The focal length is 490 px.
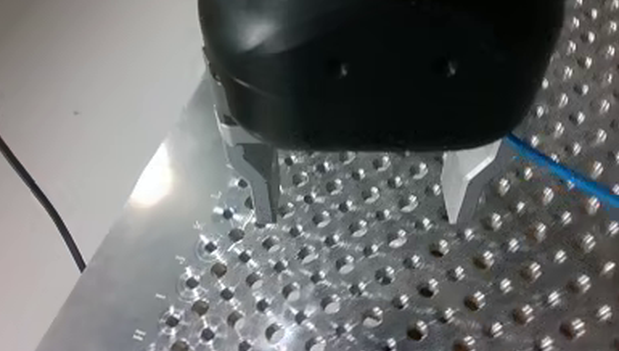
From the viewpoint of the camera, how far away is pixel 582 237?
0.707 feet

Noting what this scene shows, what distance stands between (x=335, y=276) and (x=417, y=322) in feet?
0.14

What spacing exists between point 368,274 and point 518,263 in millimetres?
67

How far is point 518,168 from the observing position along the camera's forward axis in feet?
0.79

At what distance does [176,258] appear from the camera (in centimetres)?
25.2

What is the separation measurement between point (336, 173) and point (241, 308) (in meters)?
0.08

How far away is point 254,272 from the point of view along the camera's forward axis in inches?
9.43

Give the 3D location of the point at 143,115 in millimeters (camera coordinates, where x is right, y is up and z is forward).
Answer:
(-108, 39, 323)

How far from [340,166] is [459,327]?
10.1 cm

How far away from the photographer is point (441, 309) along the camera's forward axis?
0.21m

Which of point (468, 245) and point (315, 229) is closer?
point (468, 245)

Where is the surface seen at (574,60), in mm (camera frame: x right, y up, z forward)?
(147, 64, 268)

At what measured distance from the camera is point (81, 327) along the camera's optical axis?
0.24 meters

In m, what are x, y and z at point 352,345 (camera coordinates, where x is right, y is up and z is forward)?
(0.019, -0.074, 0.211)

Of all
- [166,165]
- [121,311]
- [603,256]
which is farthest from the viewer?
[166,165]

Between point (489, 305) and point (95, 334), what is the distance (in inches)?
7.27

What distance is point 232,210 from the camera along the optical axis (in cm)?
26.1

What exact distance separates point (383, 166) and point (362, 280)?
0.06 meters

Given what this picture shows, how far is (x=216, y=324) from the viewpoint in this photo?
0.753 ft

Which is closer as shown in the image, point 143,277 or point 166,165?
point 143,277

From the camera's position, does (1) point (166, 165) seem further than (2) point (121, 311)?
Yes

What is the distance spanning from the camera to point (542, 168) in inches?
9.31

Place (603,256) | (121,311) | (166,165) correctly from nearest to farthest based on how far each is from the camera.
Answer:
(603,256), (121,311), (166,165)
